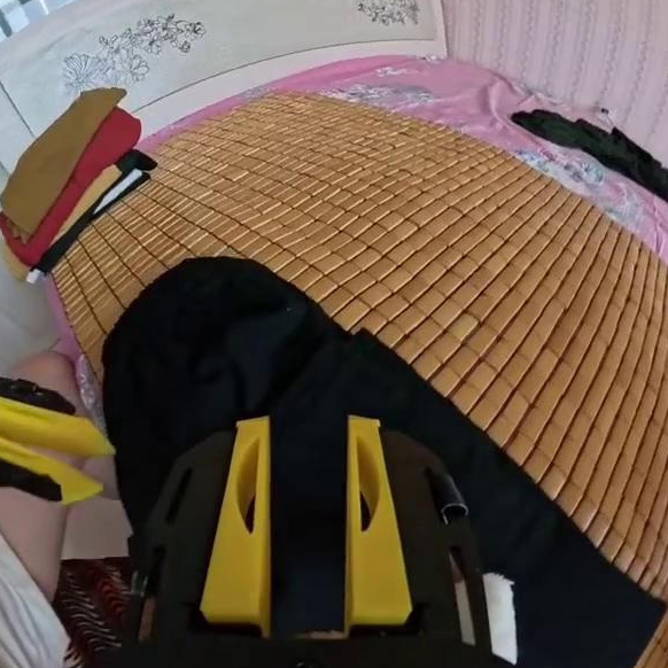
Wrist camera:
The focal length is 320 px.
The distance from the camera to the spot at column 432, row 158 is 61.6cm.
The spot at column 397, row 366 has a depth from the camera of 33.6cm.
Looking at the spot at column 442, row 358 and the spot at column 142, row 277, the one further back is the spot at column 142, row 277.
